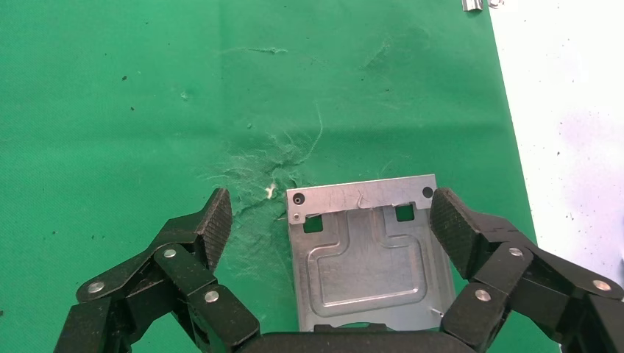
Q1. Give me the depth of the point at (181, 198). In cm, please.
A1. Around 23.1 cm.

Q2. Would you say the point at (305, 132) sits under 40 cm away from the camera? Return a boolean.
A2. True

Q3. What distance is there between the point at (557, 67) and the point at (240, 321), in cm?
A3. Around 35.2 cm, point to point.

